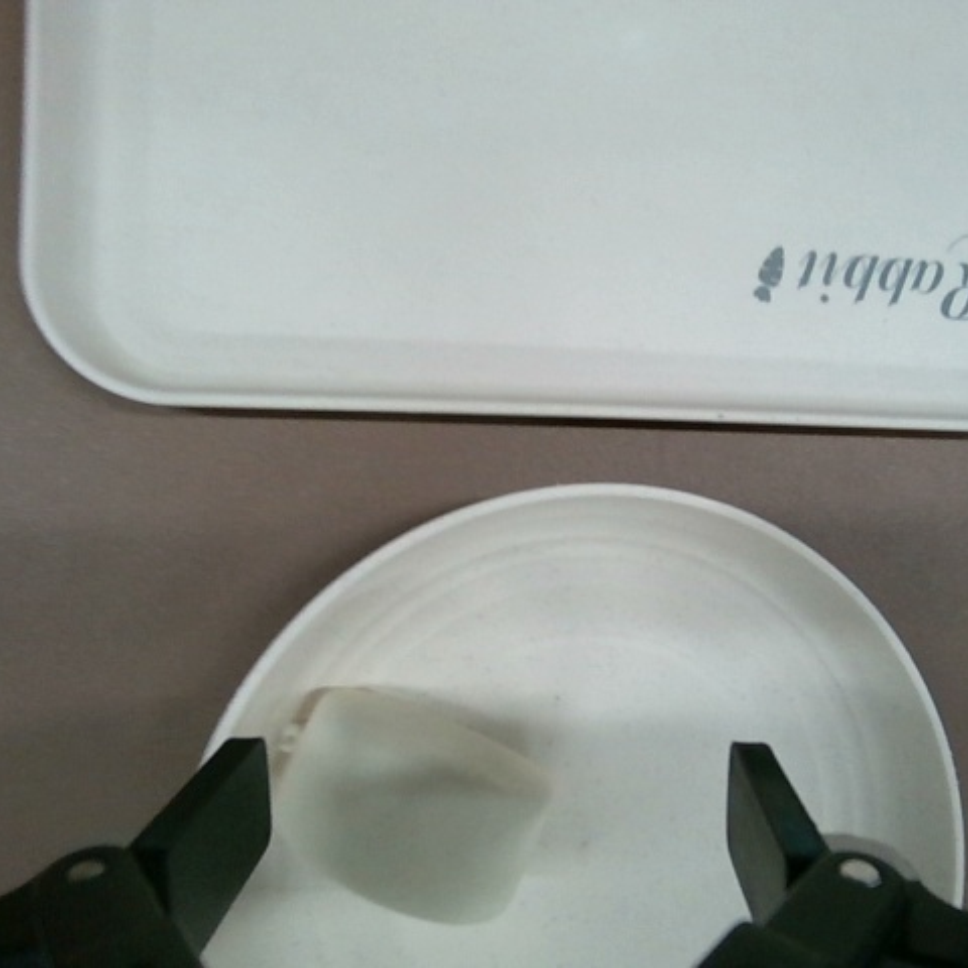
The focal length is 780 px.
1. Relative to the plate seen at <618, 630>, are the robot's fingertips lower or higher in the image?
lower
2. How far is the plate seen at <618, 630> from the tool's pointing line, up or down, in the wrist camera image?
2.0cm up
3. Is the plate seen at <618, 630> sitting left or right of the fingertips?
right
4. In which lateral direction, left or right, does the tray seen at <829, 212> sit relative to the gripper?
right
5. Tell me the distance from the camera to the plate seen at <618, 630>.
approx. 21.4cm
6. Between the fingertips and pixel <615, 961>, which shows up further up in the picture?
the fingertips
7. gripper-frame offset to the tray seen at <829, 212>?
9.4cm right; 13.9cm up; 7.8cm forward
